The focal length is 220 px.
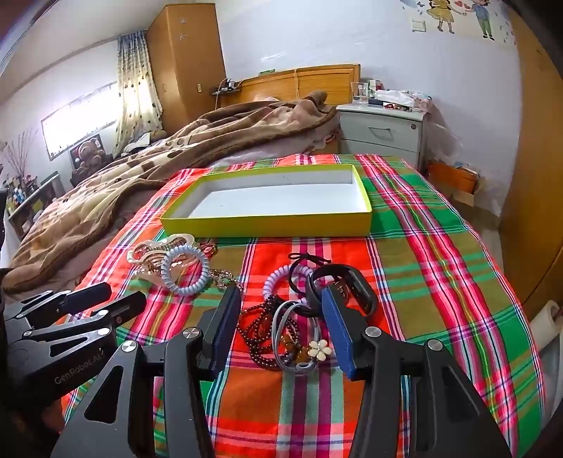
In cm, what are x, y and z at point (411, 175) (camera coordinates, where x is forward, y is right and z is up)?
(35.3, 25.7, 11.9)

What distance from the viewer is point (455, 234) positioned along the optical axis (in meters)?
0.215

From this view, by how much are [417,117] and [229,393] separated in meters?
0.990

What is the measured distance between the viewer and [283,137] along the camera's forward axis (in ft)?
2.441

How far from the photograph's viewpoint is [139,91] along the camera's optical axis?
171.0 centimetres

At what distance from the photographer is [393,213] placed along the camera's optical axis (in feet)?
0.869

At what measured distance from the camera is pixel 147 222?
1.125 ft

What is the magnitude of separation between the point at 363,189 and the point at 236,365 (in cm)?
24.4

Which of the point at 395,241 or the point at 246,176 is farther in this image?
the point at 246,176

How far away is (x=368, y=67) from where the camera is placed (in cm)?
97.6

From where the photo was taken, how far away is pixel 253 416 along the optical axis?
0.108 meters

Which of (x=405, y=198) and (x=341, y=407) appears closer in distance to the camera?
(x=341, y=407)

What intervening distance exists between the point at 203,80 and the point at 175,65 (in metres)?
0.355

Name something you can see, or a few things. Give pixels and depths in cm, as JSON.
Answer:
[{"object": "plaid cloth", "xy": [440, 247], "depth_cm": 20.7}, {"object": "yellow tray", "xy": [267, 224], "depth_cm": 24.6}]

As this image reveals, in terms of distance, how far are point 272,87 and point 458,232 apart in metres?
1.724

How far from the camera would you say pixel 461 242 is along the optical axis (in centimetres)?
20.2

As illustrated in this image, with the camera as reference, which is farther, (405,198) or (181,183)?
(181,183)

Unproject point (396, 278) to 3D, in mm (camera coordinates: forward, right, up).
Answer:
(188, 114, -41)
